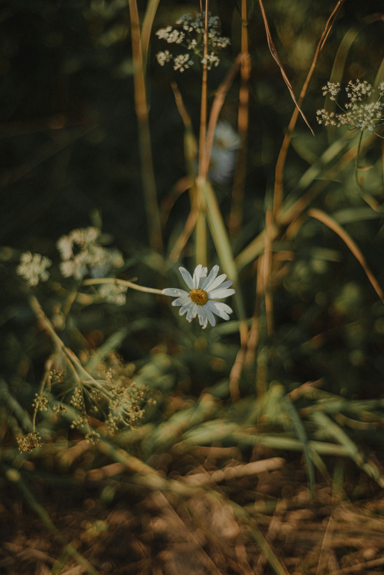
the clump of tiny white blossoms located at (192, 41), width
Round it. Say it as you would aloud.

two inches

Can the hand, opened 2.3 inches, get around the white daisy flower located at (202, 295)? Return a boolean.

true

